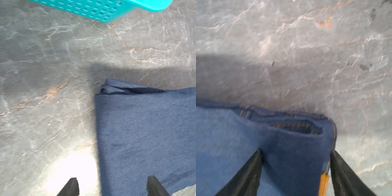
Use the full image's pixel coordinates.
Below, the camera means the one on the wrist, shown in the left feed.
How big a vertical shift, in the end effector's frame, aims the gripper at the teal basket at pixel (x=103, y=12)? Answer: You need 12.5 cm up.
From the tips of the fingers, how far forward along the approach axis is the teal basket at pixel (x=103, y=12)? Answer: Something like 15.6 cm.
